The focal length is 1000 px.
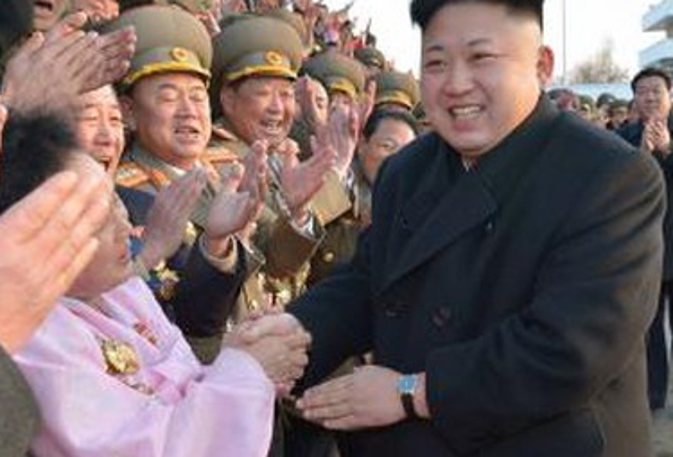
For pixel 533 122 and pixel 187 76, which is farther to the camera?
pixel 187 76

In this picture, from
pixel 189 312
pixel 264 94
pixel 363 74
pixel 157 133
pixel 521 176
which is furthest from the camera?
pixel 363 74

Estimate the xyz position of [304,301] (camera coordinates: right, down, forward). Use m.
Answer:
(-0.08, 0.17, 2.38)

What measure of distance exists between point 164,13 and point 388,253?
60.0 inches

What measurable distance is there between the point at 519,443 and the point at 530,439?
0.07ft

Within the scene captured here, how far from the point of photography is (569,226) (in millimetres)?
1975

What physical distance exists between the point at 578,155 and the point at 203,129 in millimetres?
1569

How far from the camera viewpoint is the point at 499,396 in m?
1.89

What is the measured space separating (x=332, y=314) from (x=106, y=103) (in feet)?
3.34

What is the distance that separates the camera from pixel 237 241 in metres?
2.68

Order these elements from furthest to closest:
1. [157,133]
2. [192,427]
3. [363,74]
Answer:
[363,74]
[157,133]
[192,427]

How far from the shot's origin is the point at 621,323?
1941 millimetres

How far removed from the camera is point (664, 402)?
6353 millimetres

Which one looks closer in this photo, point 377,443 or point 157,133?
point 377,443

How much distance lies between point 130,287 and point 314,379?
0.54 metres

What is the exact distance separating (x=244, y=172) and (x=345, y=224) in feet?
4.76

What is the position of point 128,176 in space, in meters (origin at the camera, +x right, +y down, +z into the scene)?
(-0.63, -0.16, 3.14)

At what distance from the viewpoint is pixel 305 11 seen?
1402 centimetres

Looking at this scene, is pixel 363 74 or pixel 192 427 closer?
pixel 192 427

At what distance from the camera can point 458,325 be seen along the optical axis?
81.3 inches

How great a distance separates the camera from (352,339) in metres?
2.39

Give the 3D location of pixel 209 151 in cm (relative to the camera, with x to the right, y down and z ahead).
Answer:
(-46, -28, 371)

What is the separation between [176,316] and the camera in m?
2.64
